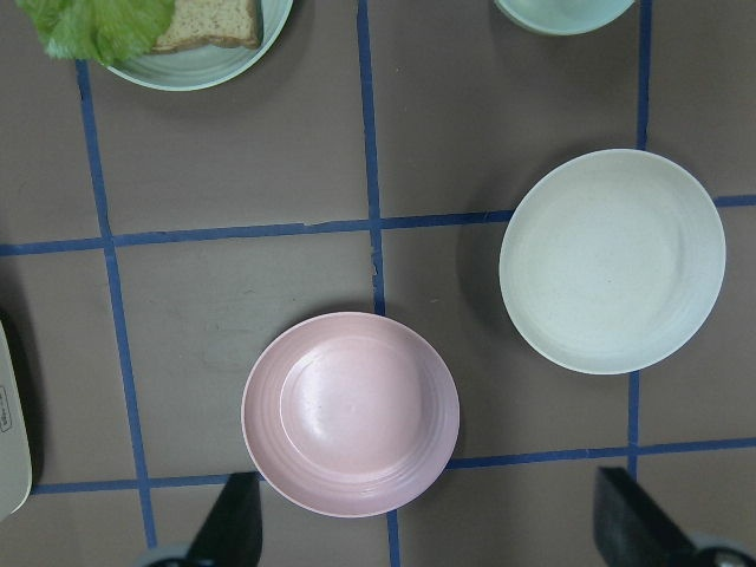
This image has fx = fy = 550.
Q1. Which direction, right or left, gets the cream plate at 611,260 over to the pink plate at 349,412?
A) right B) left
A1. B

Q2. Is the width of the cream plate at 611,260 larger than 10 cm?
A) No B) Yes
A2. B

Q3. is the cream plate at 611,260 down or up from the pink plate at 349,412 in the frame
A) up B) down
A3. A

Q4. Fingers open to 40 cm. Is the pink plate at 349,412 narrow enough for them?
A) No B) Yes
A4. B

